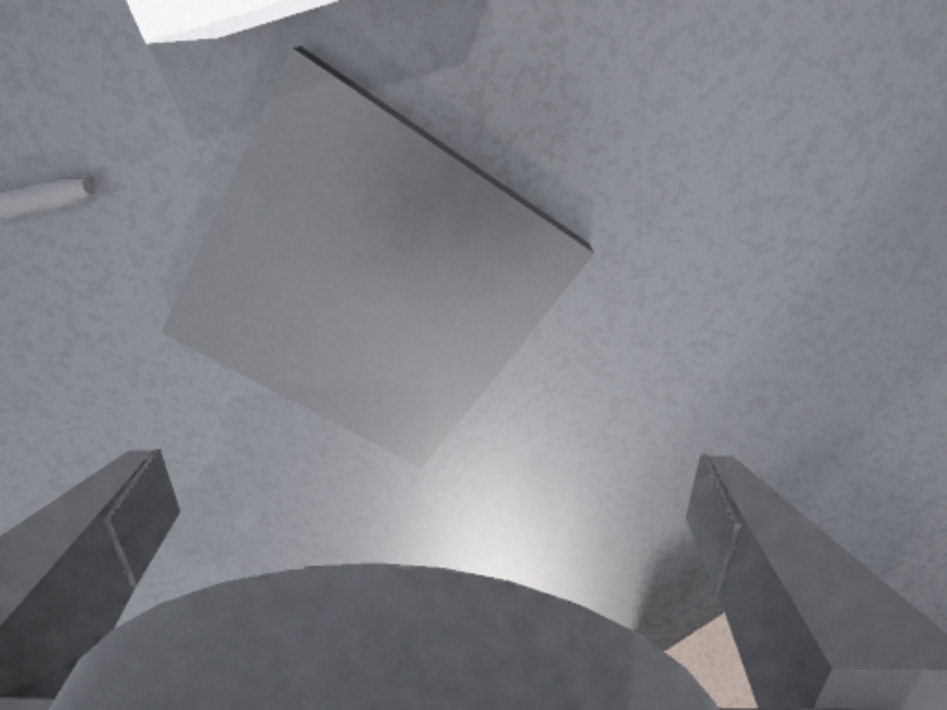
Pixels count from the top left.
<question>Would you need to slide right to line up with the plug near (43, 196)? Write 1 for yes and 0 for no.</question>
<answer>0</answer>
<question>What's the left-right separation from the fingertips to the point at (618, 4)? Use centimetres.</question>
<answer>5 centimetres to the right.</answer>
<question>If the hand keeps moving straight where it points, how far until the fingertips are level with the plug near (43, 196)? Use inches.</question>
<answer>Approx. 4 inches.</answer>
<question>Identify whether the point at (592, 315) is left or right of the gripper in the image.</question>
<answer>Right.</answer>
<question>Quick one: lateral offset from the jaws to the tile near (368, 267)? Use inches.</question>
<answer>1 inch to the left.</answer>
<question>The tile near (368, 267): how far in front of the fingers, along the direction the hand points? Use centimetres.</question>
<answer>Approx. 9 centimetres.</answer>
